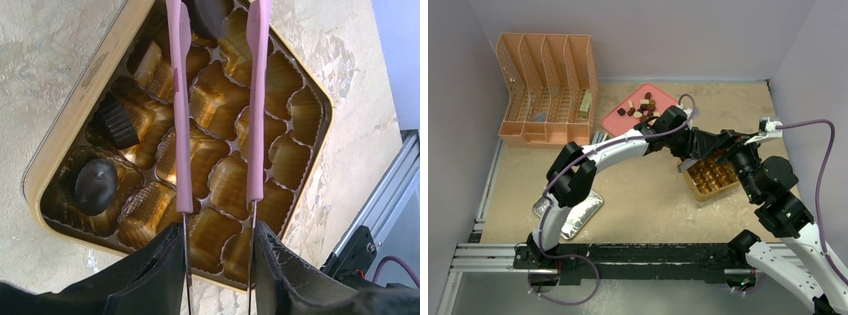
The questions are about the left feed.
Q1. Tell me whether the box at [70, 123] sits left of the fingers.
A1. yes

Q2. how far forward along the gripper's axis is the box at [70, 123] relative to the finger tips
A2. 4.4 centimeters

